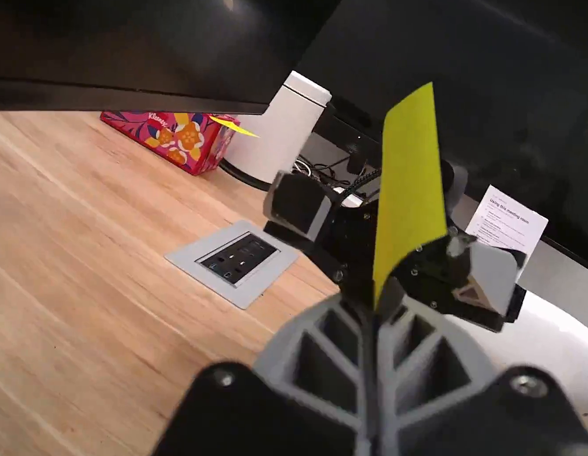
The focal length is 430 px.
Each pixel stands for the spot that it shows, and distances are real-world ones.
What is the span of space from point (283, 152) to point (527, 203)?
766 millimetres

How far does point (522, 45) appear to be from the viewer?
1.095 m

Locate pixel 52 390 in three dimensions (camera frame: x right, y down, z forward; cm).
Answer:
(-17.8, 11.9, 32.3)

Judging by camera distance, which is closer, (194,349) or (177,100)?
(177,100)

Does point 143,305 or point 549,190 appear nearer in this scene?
point 143,305

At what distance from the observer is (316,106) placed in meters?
0.947

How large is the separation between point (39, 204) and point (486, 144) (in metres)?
1.126

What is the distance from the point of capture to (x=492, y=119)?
1174 mm

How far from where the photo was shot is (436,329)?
0.296ft

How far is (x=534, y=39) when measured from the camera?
1.079 m

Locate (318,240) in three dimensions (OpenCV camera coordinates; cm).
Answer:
(1.3, 0.8, 25.7)

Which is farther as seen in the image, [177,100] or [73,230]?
[73,230]

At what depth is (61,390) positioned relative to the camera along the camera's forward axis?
32.6 cm

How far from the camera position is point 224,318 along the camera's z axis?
0.508 meters

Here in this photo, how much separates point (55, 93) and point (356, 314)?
165 millimetres

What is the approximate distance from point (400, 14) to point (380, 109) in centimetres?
29.4

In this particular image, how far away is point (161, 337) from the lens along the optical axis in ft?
1.417

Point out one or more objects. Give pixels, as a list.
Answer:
- yellow-green sticky note [407, 195]
